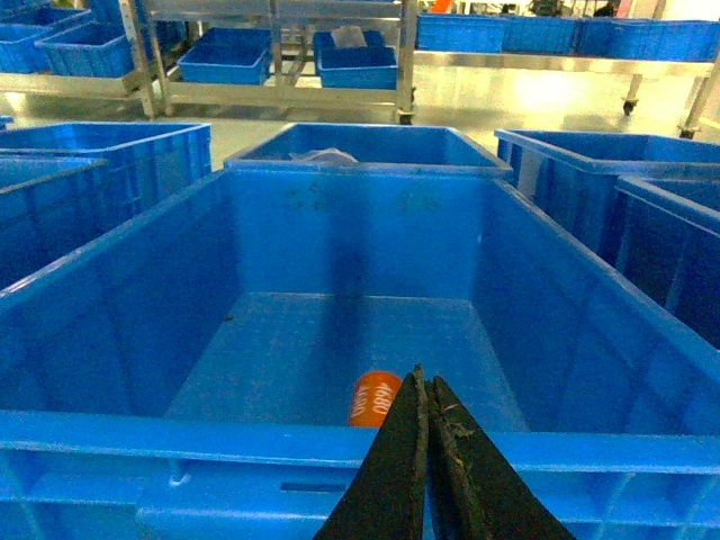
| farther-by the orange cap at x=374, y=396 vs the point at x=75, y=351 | 9.8 centimeters |
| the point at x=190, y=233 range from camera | 40.5 centimeters |
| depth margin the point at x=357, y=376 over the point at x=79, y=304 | 17.9 centimeters |
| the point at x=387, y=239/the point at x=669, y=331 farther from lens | the point at x=387, y=239 |
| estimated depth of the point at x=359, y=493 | 6.6 centimeters |
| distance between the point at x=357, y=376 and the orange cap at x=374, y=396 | 8.6 centimeters |
